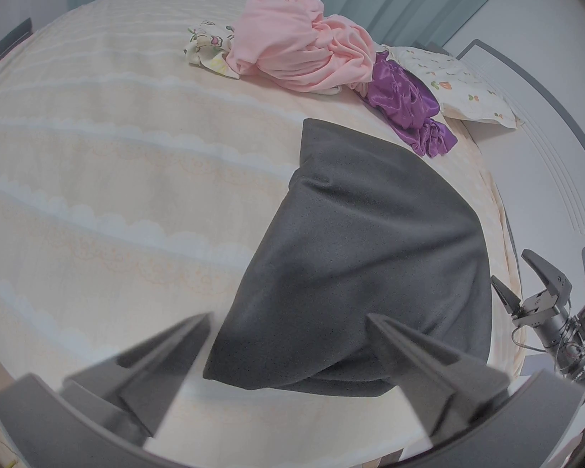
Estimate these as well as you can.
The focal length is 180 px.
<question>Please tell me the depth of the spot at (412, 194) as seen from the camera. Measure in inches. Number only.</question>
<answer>6.4</answer>
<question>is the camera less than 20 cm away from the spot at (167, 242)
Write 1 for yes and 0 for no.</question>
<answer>1</answer>
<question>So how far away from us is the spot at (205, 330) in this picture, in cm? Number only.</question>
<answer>8.5</answer>
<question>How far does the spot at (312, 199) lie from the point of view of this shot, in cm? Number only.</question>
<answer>12.0</answer>
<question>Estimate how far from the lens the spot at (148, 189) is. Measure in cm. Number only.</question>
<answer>10.3</answer>
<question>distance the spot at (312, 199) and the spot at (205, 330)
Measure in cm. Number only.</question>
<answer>10.0</answer>
